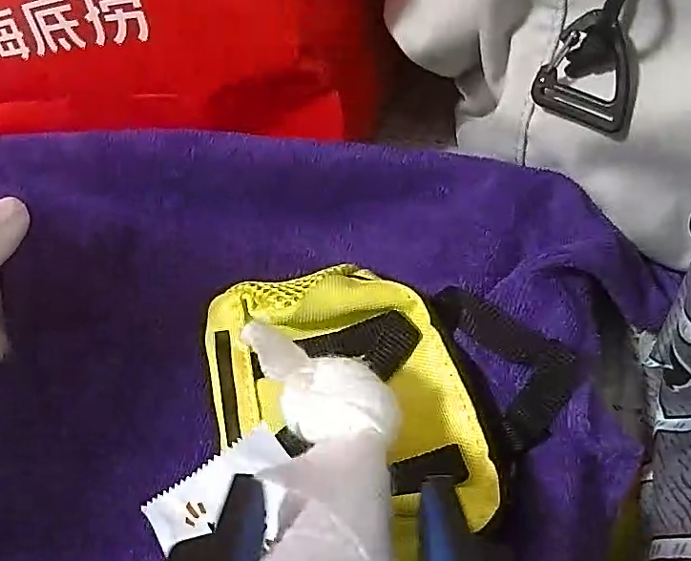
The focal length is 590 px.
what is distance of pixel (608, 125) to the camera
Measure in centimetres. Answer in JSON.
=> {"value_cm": 16.9}
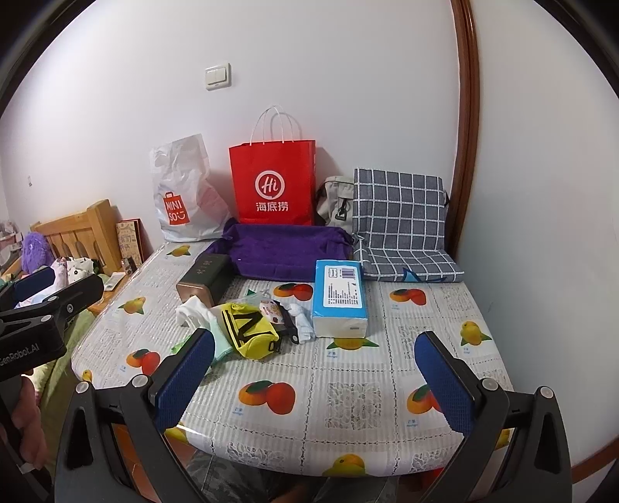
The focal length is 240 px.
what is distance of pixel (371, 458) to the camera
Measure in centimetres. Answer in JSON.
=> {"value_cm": 22.1}
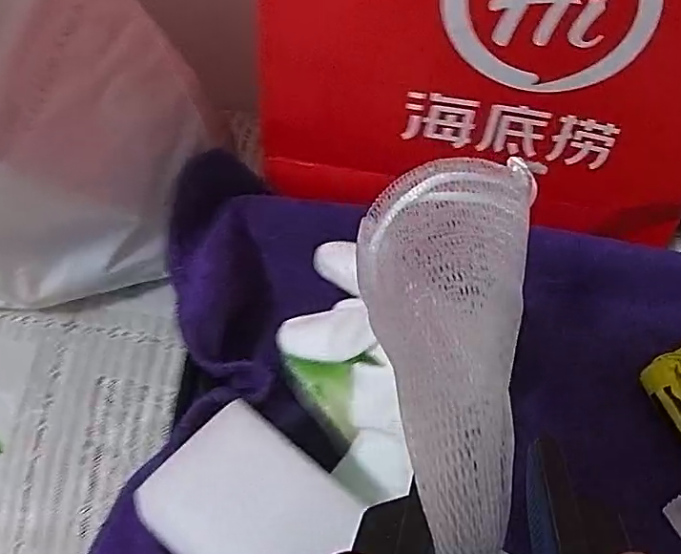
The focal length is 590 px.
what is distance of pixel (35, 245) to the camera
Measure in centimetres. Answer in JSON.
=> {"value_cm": 23.0}
